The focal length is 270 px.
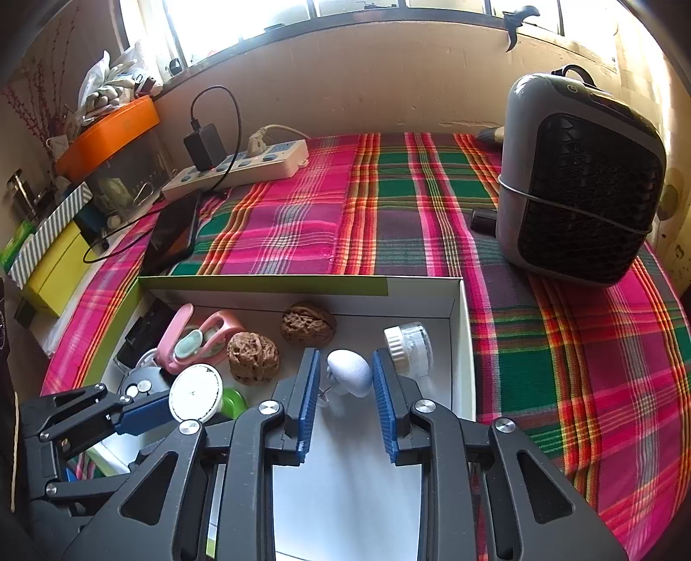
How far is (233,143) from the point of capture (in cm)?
42.8

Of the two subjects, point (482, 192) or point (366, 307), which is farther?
point (482, 192)

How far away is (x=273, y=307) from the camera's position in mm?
163

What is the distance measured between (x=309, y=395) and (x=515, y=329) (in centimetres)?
12.3

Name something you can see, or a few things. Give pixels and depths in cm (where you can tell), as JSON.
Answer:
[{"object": "plaid cloth", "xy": [346, 216], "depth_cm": 22.7}, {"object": "white lid", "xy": [410, 347], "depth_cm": 11.0}, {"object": "grey heater", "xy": [579, 181]}]

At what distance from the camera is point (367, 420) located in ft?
0.386

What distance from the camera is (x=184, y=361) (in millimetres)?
134

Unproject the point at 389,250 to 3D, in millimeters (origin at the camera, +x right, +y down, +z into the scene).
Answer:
(34, -29, 191)

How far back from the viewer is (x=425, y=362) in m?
0.109

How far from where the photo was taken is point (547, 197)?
0.106 metres

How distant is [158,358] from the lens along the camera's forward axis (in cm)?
13.7

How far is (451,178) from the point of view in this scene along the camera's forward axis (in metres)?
0.248

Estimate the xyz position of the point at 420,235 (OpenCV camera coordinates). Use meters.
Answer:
(0.058, -0.041, 0.194)

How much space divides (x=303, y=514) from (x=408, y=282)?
12.5 cm

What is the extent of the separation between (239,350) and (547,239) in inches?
7.25

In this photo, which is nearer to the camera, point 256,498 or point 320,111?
point 256,498

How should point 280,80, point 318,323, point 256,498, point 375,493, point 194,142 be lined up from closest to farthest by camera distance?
point 256,498
point 375,493
point 318,323
point 194,142
point 280,80

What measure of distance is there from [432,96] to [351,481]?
47.2cm
